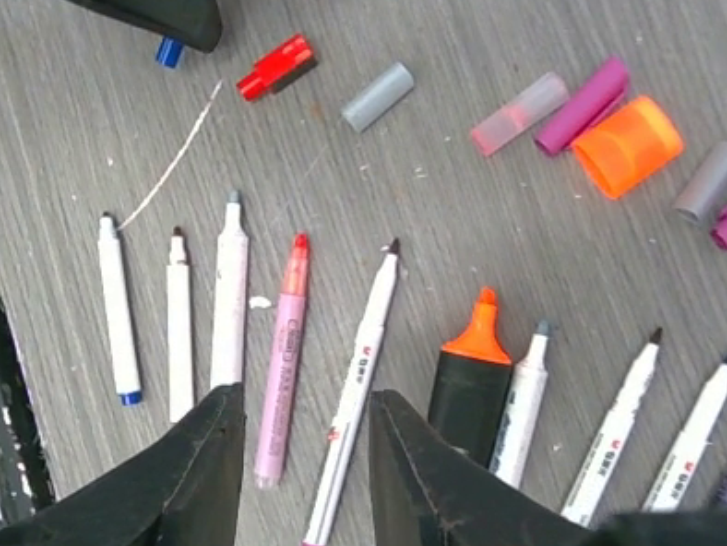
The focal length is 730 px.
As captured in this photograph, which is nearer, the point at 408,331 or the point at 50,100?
the point at 408,331

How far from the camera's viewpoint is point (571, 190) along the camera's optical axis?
0.293 m

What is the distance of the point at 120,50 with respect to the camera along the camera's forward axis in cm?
32.1

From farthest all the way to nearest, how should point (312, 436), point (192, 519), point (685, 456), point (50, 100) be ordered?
point (50, 100) → point (312, 436) → point (685, 456) → point (192, 519)

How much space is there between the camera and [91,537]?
0.229 feet

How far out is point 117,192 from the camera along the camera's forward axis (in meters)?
0.316

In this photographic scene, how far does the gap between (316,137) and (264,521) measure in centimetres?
16.3

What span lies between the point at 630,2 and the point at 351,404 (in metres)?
0.192

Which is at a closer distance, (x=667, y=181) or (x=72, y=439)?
(x=667, y=181)

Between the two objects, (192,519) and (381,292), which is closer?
(192,519)

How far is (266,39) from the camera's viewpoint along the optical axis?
0.313 meters

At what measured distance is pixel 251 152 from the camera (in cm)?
31.0

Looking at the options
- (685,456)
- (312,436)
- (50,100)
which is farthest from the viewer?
(50,100)

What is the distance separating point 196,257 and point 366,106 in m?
0.095

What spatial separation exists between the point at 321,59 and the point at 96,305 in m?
0.144

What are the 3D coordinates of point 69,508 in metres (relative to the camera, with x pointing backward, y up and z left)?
(-0.081, -0.028, 0.035)

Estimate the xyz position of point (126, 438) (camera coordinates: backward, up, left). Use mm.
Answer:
(-308, -72, 104)

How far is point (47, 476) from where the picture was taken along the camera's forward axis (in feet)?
1.037

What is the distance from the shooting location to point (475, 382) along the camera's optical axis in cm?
27.6

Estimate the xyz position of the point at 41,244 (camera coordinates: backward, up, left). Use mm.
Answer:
(-319, 13, 145)

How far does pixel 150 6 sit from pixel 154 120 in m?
0.060

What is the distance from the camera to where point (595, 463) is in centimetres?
27.7
